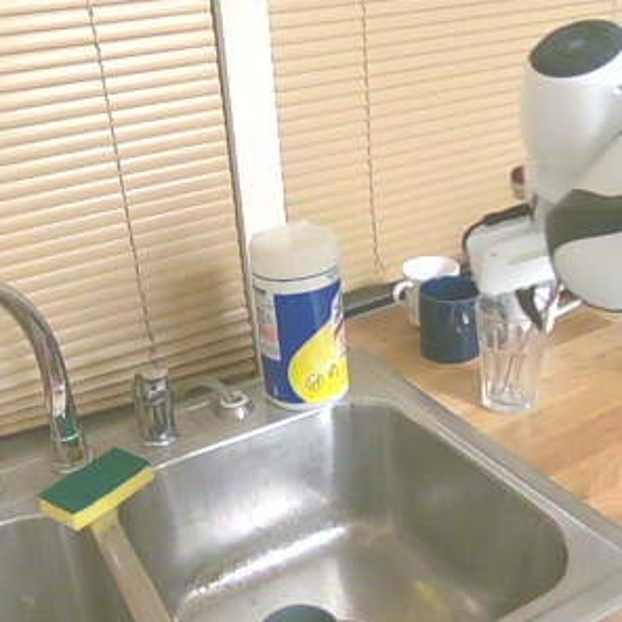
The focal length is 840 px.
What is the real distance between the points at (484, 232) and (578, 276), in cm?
17.0
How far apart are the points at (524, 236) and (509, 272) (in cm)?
4.7
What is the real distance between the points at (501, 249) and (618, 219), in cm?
21.0
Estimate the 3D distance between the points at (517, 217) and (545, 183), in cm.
5.9
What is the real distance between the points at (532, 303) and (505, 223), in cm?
12.3
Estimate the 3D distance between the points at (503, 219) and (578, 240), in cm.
17.1
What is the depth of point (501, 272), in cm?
76.9
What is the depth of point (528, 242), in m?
0.741
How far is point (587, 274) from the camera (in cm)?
57.3
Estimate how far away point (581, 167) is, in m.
0.641
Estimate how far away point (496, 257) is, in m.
0.751
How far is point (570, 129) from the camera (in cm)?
61.3
